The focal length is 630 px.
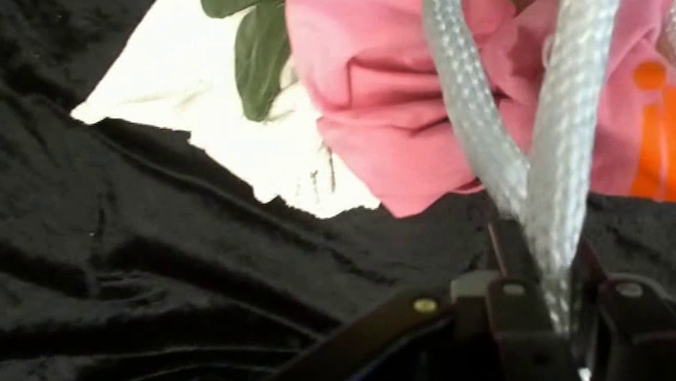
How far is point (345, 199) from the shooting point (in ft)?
1.243

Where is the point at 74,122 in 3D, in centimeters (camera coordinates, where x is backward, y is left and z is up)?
(-44.0, 17.1, 4.5)

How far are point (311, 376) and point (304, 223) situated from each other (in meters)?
0.358

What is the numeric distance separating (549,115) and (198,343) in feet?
1.294

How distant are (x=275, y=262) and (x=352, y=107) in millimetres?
222

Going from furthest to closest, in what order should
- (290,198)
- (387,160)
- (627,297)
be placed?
(290,198) → (387,160) → (627,297)

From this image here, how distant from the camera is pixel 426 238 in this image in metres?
0.457

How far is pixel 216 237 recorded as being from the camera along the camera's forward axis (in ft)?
1.540

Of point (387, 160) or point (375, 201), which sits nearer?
point (387, 160)

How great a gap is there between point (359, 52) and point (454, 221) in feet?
0.700

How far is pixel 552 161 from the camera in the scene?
145 millimetres

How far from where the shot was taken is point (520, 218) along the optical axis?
0.155 meters

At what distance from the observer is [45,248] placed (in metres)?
0.484

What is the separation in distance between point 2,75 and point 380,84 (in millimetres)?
282

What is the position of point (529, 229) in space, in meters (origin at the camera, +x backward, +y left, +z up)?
(-0.149, -0.047, -0.009)

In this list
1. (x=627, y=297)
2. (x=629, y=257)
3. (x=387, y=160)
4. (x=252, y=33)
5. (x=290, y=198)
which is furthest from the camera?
(x=629, y=257)

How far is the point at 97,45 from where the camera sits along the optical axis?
0.417 m

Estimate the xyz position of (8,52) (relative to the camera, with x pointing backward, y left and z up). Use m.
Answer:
(-0.424, 0.204, 0.086)

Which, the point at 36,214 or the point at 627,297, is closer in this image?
the point at 627,297

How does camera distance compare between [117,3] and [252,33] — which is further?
[117,3]

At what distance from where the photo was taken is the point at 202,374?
1.564 ft

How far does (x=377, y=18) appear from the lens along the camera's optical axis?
0.869 feet

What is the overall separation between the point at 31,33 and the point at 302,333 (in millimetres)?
270
